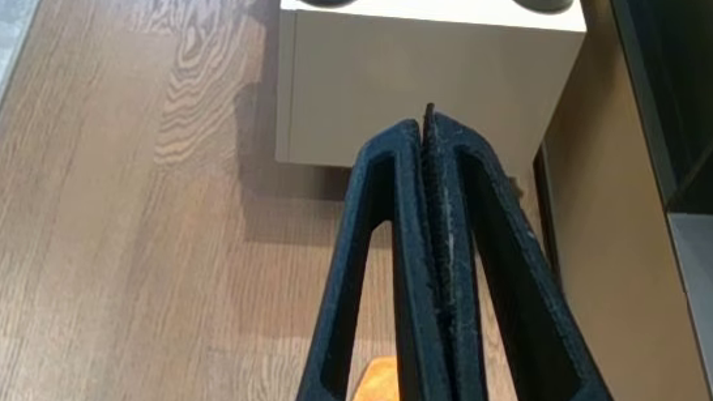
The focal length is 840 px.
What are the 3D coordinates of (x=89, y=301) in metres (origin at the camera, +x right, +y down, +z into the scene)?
(-0.387, 0.142, 1.202)

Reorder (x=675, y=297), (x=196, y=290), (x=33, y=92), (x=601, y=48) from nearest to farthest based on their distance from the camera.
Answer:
(x=675, y=297), (x=601, y=48), (x=196, y=290), (x=33, y=92)

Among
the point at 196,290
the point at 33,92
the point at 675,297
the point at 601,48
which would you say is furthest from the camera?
the point at 33,92

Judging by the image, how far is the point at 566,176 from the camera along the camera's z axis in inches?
47.03

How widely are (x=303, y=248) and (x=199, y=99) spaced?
0.35m

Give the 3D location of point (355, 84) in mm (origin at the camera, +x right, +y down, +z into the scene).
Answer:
(-4, -158, 1117)

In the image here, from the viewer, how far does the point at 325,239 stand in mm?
1337

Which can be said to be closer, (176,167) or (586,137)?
(586,137)

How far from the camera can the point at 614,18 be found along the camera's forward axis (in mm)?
1053

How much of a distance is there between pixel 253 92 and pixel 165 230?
322 mm

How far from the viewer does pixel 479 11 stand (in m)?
1.04

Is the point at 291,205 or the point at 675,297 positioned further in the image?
the point at 291,205

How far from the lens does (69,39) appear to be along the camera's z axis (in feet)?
4.92

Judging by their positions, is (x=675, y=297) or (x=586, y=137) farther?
(x=586, y=137)

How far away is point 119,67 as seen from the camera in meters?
1.48

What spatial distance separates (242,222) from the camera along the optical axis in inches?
51.54

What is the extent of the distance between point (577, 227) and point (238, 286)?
19.50 inches

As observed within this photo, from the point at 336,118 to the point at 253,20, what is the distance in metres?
0.50

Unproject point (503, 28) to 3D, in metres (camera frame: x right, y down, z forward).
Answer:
(0.181, -0.217, 1.040)

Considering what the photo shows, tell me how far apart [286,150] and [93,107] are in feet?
1.31

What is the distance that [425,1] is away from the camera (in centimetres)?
104.4

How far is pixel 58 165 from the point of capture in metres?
1.33

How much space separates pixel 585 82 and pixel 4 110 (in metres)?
0.94
